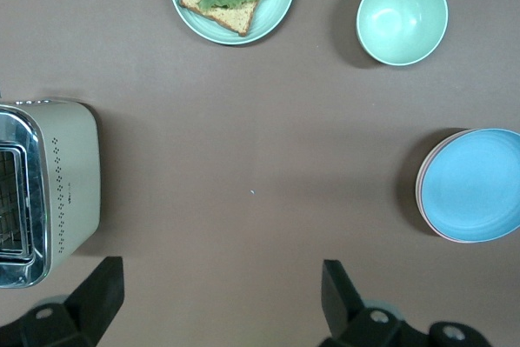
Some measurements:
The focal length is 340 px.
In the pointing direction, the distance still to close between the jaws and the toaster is 0.265 m.
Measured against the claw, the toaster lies left.
